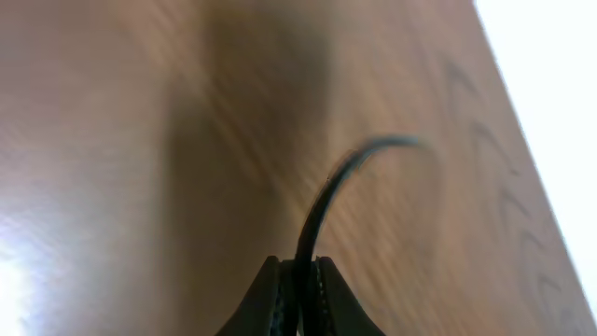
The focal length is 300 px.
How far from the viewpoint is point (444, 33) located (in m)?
0.328

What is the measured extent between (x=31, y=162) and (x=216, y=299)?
0.439ft

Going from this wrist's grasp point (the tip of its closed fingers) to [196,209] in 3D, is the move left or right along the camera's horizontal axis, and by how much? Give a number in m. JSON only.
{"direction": "left", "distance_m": 0.067}

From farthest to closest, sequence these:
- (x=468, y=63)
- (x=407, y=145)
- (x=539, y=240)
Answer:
1. (x=539, y=240)
2. (x=468, y=63)
3. (x=407, y=145)

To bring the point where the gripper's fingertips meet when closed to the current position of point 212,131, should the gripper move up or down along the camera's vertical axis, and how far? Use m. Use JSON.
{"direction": "up", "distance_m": 0.059}

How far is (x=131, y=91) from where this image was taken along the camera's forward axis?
17.6 centimetres

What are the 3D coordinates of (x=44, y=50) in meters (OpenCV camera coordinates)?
(-0.133, -0.061, 0.155)

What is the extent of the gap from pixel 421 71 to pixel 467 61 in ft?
0.289

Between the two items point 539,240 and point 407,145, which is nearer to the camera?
point 407,145

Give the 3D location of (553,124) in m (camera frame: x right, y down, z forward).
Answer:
(0.346, -0.060, 0.409)

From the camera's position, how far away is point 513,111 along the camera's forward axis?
414 millimetres

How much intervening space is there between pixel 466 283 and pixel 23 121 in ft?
1.442

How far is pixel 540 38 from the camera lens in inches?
13.78

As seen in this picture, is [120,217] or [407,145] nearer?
[120,217]

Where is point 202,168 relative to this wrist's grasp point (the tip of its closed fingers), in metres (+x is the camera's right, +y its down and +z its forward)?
(-0.063, -0.034, 0.104)

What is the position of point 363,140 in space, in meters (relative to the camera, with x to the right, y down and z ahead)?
(0.056, -0.025, 0.272)

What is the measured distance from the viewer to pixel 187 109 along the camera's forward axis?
0.193 metres

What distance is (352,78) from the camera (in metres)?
0.263

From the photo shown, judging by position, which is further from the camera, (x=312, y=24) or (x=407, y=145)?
(x=407, y=145)

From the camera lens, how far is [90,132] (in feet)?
0.545

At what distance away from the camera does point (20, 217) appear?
0.499 feet

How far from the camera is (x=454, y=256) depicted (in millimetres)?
354

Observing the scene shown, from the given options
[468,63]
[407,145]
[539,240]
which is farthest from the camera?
[539,240]

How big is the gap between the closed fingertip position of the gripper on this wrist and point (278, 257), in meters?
0.141

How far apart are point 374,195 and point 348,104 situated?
0.288 ft

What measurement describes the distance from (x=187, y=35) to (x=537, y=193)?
0.532 meters

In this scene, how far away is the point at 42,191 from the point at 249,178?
0.115m
